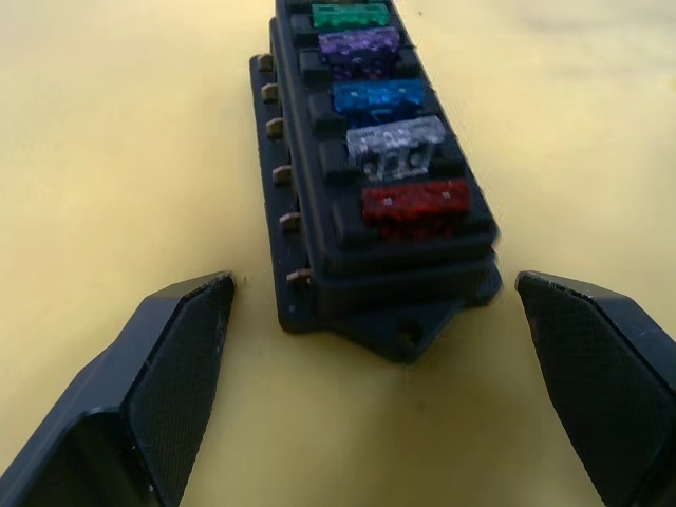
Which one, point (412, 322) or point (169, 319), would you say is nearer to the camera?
point (169, 319)

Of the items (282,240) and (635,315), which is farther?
(282,240)

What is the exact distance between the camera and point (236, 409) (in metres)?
0.088

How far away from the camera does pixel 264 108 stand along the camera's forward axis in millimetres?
127

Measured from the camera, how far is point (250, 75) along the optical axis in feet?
0.452

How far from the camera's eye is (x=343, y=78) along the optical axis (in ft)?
0.353

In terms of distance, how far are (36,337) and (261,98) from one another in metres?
0.088

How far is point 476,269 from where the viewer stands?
0.286 feet

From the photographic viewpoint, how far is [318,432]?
8.5cm

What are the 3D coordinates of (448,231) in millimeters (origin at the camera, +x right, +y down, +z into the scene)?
(22, -4, 85)

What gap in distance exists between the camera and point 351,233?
8.0cm

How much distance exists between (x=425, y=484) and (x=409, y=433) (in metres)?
0.010

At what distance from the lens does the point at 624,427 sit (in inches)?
2.50

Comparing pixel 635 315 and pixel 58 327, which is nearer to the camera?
pixel 635 315

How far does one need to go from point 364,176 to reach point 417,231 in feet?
0.057

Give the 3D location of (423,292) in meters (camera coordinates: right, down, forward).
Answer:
(0.018, 0.009, 0.089)

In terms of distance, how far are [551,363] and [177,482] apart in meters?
0.074

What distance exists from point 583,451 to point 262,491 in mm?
60

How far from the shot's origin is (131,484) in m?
0.059

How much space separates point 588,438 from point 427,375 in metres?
0.034

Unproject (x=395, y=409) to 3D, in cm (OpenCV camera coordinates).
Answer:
(1.3, 3.5, 9.2)
